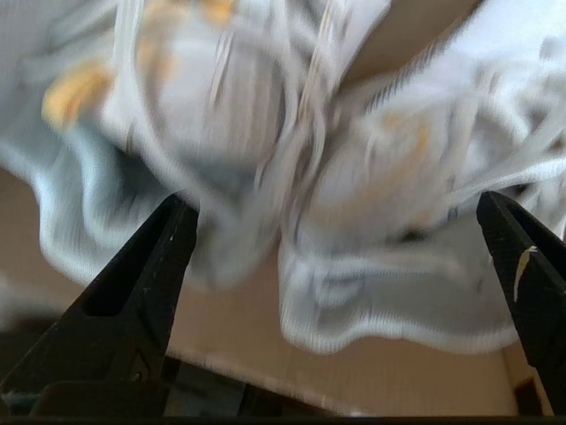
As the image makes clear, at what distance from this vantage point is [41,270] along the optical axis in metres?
0.168

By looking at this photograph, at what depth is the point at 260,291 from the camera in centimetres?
20.9

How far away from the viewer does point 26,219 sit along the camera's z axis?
0.603 feet

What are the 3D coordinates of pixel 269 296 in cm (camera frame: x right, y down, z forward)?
(-0.7, 4.6, 21.0)

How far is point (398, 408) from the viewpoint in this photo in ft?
0.635

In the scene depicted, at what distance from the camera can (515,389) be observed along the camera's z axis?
0.221 metres

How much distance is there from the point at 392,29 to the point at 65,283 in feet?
0.616

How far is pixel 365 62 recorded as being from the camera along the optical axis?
0.188 m

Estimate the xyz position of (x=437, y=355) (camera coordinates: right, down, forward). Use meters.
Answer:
(0.097, 0.089, 0.229)

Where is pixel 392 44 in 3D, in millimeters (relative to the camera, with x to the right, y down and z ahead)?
(54, -82, 183)

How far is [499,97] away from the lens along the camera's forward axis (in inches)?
4.20

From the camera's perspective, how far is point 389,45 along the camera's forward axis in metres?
0.183

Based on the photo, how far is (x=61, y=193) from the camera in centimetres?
13.1
